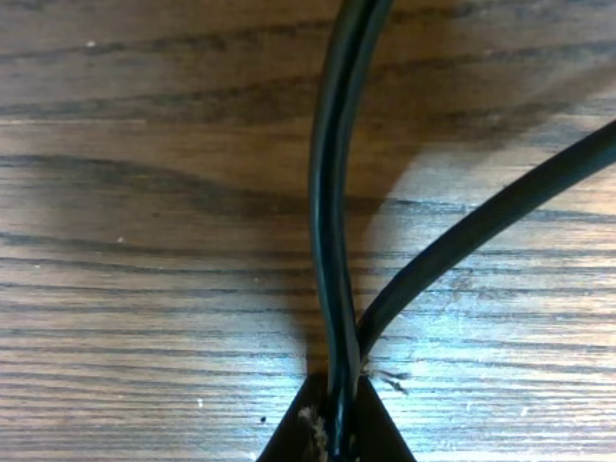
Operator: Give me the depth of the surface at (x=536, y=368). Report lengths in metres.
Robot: about 0.088 m
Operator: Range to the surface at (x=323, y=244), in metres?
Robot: about 0.073 m
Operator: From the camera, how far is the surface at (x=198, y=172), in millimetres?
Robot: about 70 mm
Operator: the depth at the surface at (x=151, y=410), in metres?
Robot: about 0.103 m
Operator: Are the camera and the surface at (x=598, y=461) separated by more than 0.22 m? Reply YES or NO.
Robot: NO
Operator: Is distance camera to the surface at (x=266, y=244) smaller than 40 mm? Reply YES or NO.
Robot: NO
